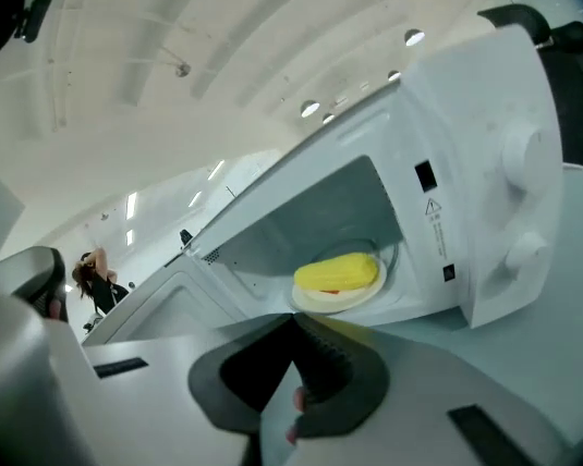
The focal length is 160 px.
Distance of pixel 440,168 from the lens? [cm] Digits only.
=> 9.0
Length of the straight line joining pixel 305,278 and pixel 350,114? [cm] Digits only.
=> 25.1
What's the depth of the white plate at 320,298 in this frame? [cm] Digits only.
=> 26.0
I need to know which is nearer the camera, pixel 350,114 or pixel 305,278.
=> pixel 350,114
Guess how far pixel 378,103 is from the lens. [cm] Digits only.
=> 8.8
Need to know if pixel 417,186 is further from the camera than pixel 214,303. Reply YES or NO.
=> NO
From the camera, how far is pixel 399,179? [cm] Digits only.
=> 11.1
